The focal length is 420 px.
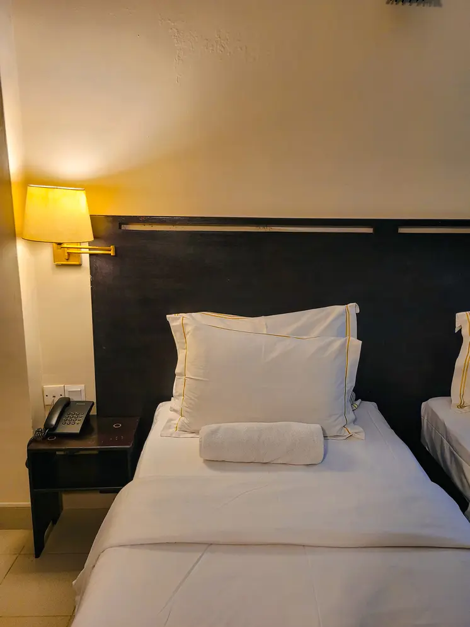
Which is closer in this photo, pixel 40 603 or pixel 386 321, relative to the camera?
pixel 40 603

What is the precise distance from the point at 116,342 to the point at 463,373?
1539mm

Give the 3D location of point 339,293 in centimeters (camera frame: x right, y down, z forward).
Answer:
(48, -9, 192)

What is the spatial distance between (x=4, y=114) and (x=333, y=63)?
135 cm

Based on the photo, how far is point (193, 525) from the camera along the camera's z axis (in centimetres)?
112

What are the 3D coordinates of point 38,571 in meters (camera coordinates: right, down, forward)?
(-0.81, 1.06, 1.72)

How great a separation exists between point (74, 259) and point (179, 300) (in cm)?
49

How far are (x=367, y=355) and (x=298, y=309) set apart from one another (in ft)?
1.30

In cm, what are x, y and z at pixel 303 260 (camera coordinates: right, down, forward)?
(31, -24, 190)

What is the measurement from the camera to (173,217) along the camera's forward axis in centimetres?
185

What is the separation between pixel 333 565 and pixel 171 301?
1.22 metres

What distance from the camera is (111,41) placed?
5.62ft

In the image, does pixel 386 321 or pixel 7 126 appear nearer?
pixel 7 126

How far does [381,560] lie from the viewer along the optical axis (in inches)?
40.9

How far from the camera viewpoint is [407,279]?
1921 millimetres

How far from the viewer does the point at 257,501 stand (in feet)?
4.02

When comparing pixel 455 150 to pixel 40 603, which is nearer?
pixel 40 603

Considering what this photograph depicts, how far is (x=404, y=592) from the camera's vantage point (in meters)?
0.95

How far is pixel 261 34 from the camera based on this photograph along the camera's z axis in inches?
68.2

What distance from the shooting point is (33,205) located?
1633 mm

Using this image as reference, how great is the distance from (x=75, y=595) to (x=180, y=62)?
217 centimetres
